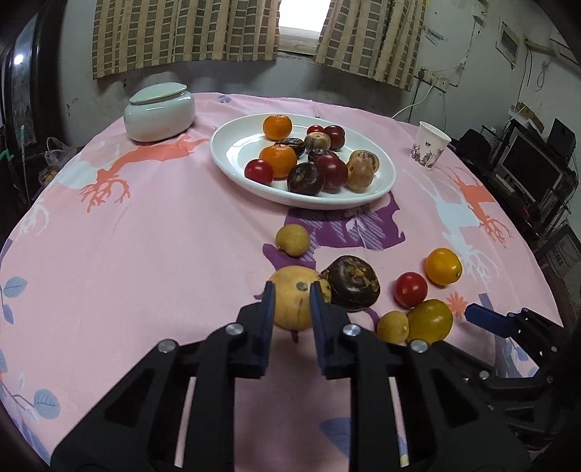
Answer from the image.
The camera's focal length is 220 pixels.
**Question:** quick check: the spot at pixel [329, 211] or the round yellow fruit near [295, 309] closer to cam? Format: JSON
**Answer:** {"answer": "round yellow fruit near [295, 309]"}

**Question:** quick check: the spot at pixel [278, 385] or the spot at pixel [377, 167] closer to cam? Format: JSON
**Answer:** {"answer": "spot at pixel [278, 385]"}

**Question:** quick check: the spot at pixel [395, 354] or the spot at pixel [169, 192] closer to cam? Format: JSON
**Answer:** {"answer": "spot at pixel [395, 354]"}

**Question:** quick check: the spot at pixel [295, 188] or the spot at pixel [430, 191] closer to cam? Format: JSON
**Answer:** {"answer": "spot at pixel [295, 188]"}

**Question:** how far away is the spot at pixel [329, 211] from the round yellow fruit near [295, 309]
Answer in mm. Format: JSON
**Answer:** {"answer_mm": 144}

